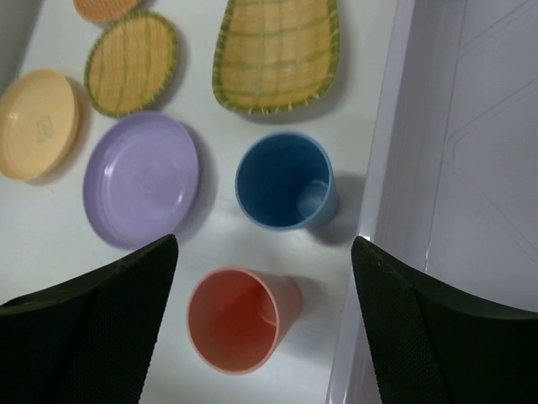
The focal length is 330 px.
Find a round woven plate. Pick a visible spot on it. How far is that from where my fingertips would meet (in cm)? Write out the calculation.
Where the fingertips would meet: pixel (263, 242), depth ≈ 14.9 cm
Round woven plate: pixel (131, 63), depth ≈ 52.5 cm
Forward = object depth - fingertip depth = 52.5 - 14.9 = 37.6 cm
Right of the fingertips ≈ -22.6 cm
Down from the fingertips ≈ -23.7 cm
Straight-line distance = sqrt(forward^2 + right^2 + down^2) = sqrt(37.6^2 + (-22.6)^2 + (-23.7)^2) = 49.9 cm
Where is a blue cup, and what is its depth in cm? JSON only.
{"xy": [284, 180], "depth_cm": 36.6}
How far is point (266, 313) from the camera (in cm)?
39.3
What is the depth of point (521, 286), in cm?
31.3
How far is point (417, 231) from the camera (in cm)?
35.2
